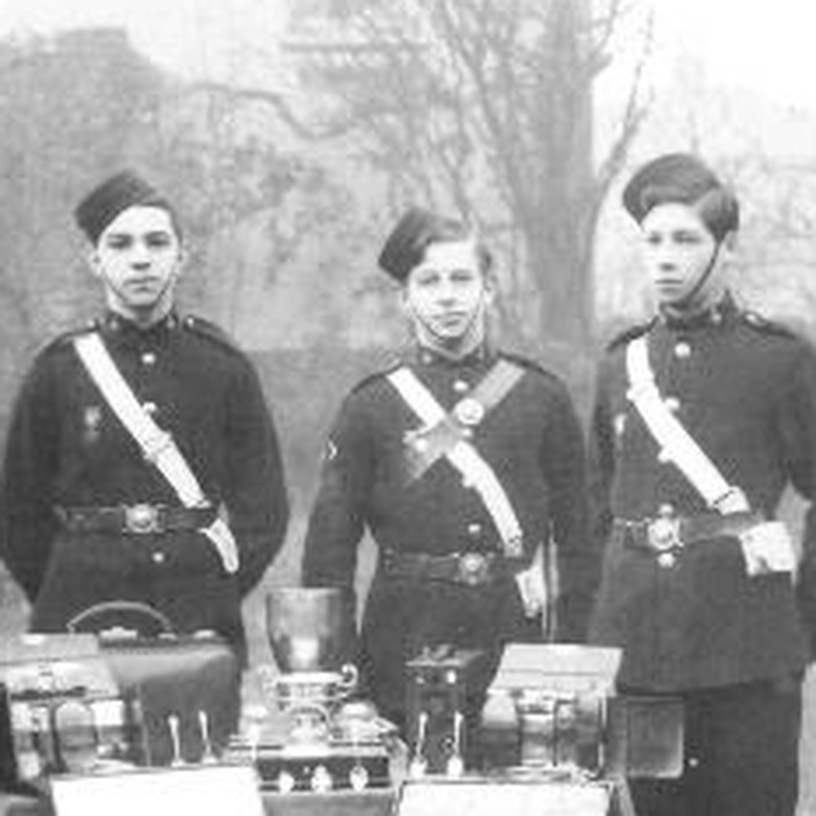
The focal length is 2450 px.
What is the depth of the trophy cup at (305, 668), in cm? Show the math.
Opposite edges: (305, 587), (314, 750)
Real size ≈ 30.0 cm
Size in pixels = √((314 − 305)² + (750 − 587)²) = 163 px
Distance = focal length × real size ÷ size in pixels = 2450 × 30.0 ÷ 163 = 450.9 cm
